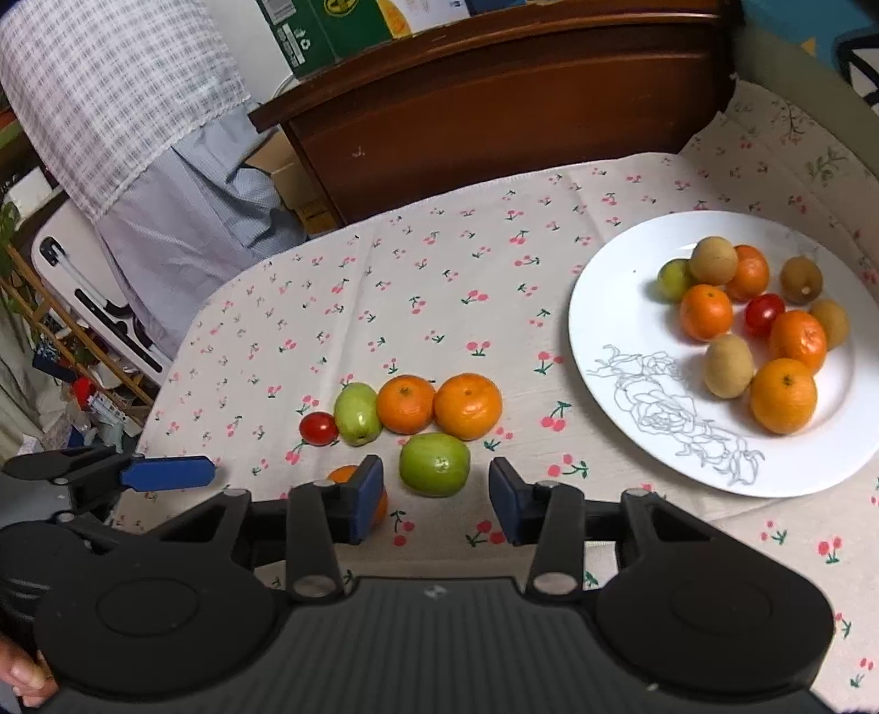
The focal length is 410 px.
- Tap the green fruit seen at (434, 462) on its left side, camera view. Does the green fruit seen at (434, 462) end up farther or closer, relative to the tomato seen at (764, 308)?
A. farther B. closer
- B. closer
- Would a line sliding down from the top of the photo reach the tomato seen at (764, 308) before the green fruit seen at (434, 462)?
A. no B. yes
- B. yes
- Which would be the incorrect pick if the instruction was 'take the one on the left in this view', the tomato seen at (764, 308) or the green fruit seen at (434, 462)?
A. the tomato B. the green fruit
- A. the tomato
